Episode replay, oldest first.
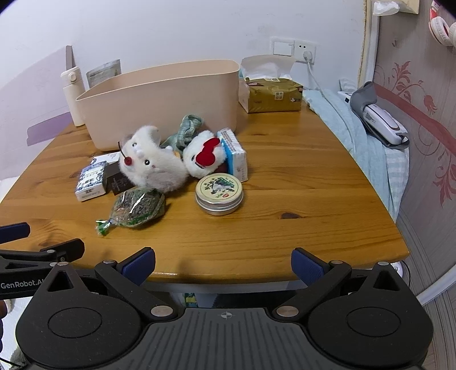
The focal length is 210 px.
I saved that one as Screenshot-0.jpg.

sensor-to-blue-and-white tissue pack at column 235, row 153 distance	242 mm
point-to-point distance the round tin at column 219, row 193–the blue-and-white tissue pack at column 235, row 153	51 mm
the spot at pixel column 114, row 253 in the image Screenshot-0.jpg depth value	202 mm
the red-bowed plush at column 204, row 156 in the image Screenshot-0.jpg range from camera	237 mm
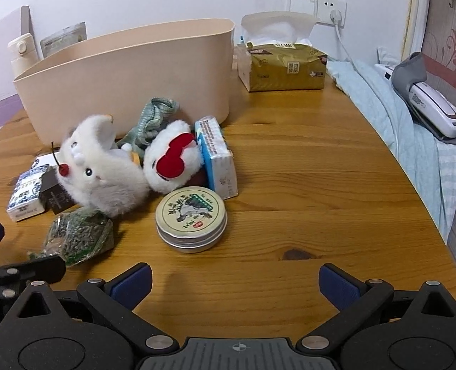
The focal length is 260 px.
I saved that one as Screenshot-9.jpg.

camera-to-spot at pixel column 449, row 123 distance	380 mm
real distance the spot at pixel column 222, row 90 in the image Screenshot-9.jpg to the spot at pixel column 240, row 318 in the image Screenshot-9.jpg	232 mm
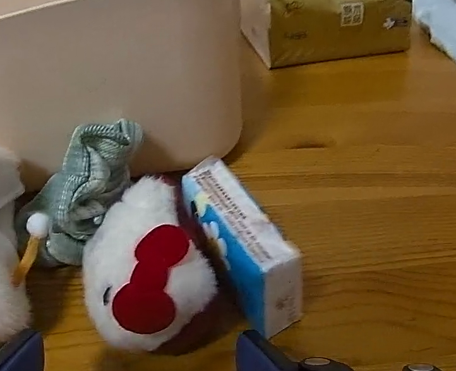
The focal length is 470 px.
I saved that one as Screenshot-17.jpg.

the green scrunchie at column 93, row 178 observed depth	188 mm
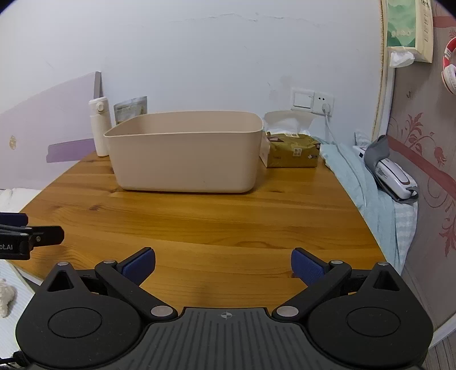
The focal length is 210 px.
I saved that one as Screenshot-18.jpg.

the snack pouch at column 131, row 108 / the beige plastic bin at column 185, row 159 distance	395 mm
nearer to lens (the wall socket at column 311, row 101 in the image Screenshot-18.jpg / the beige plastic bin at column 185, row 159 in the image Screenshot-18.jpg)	the beige plastic bin
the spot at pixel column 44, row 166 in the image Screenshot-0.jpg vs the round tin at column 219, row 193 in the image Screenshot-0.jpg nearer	the round tin at column 219, row 193 in the image Screenshot-0.jpg
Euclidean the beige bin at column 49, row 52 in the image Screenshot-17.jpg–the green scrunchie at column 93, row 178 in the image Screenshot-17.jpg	66 mm
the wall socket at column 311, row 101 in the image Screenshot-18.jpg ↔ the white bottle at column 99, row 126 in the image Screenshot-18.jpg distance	742 mm
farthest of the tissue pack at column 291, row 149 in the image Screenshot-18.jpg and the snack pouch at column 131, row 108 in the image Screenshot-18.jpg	the snack pouch
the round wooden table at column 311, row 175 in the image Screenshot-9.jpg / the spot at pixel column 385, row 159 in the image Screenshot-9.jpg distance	107 mm
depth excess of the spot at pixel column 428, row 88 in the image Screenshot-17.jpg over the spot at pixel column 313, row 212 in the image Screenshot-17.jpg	94 mm
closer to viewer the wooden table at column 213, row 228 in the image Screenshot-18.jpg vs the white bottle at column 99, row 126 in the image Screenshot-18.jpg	the wooden table
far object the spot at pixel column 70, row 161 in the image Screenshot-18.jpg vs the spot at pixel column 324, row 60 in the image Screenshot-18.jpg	the spot at pixel column 70, row 161 in the image Screenshot-18.jpg
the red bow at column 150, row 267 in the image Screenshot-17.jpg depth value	158 mm
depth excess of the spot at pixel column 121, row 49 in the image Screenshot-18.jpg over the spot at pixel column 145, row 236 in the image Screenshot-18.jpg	334 mm
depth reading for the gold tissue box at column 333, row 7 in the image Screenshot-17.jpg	342 mm
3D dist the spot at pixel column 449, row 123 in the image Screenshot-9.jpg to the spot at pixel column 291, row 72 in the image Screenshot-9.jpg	344 mm
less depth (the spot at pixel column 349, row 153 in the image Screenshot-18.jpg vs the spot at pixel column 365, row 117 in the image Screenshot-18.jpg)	the spot at pixel column 349, row 153 in the image Screenshot-18.jpg
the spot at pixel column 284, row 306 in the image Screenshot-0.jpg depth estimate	61 mm
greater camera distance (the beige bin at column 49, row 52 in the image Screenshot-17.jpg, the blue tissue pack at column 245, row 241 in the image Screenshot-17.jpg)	the beige bin
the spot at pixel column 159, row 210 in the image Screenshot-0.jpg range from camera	230 mm
